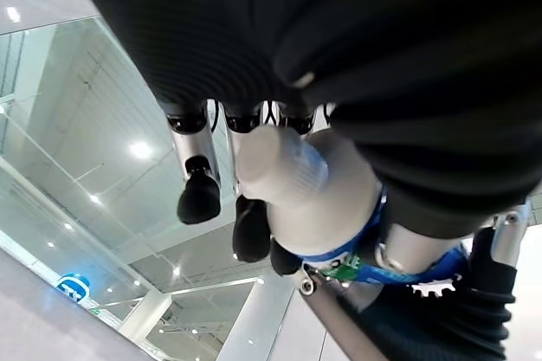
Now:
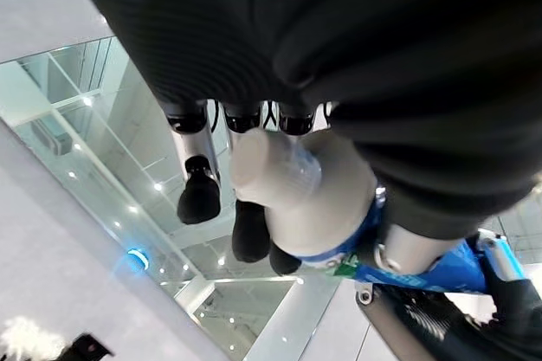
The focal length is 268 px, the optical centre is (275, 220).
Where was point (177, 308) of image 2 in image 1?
[120, 340]
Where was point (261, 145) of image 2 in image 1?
moved
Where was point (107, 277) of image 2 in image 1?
[27, 319]
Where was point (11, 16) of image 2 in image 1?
out of view
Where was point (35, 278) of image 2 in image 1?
out of view
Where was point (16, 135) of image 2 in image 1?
out of view
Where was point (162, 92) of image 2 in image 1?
on the gripper
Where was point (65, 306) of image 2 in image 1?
out of view
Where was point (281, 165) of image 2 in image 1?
moved
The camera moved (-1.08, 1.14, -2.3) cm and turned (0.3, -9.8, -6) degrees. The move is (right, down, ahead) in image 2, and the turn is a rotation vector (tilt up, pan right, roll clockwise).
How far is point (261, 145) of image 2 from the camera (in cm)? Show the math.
Match in image 1: it moved, so can't triangulate
Estimated depth ≈ 9.2 cm
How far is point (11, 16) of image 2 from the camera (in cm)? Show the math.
Match in image 1: out of view, so can't triangulate
Estimated depth ≈ 43.2 cm
